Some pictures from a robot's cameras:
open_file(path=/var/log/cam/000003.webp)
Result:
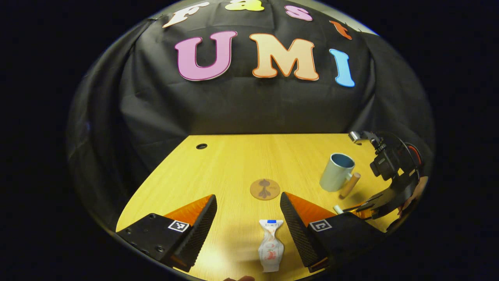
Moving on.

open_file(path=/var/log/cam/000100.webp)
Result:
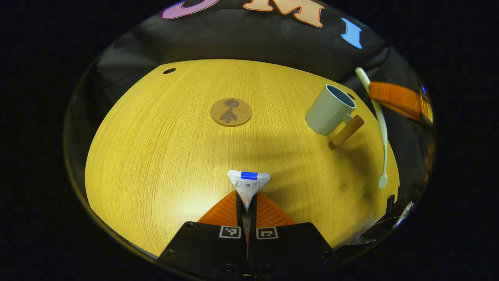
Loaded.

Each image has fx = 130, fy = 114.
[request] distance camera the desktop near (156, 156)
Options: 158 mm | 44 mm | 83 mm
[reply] 158 mm
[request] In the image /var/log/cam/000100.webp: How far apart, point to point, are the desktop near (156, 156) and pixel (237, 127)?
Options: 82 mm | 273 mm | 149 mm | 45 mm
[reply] 149 mm
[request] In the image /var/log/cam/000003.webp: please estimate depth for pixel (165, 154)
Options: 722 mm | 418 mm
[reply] 722 mm
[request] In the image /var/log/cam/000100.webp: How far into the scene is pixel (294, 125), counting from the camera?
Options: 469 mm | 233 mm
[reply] 233 mm
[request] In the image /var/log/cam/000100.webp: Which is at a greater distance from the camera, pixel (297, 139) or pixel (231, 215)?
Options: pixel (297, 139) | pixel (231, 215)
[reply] pixel (297, 139)
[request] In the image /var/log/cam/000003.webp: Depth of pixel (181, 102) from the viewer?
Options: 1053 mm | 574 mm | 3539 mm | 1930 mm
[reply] 574 mm
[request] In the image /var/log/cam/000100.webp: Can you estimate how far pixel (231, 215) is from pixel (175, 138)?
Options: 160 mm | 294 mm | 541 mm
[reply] 160 mm
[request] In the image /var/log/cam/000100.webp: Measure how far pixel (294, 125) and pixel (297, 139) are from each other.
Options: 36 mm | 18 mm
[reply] 36 mm
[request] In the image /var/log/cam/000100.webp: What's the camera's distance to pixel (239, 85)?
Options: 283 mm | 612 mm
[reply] 283 mm
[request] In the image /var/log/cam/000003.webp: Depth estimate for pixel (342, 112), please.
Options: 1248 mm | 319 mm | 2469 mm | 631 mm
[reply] 631 mm
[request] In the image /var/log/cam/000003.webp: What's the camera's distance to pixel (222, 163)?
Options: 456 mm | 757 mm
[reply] 456 mm
